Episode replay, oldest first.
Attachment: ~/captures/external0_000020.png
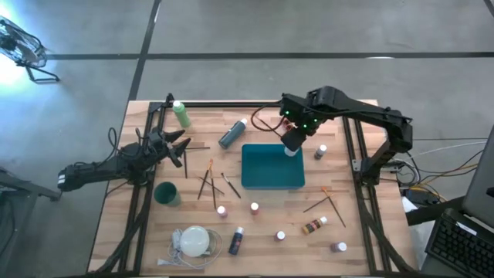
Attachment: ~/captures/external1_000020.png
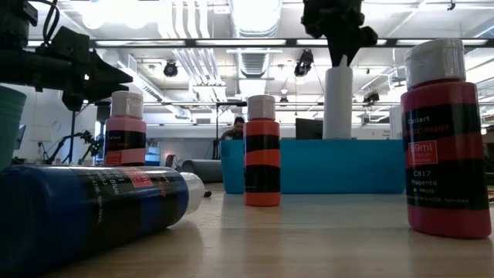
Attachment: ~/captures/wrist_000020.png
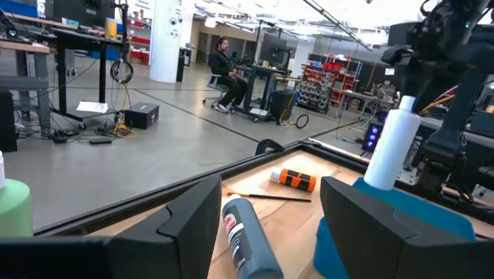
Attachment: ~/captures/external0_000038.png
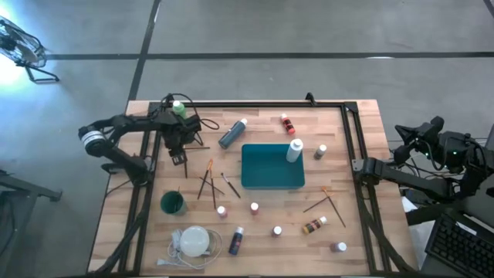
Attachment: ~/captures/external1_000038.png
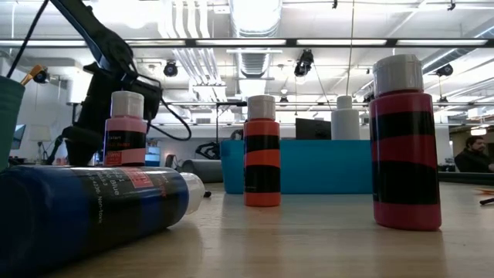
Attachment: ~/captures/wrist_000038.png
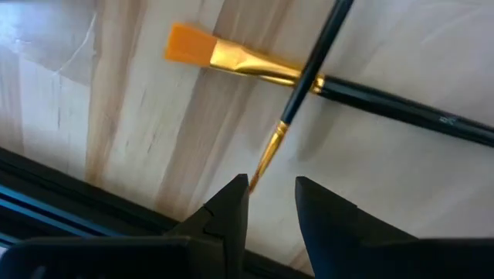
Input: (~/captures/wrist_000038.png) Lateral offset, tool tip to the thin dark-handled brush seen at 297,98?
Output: 0.9 centimeters to the right.
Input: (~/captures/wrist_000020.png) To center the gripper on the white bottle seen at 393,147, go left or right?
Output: Right.
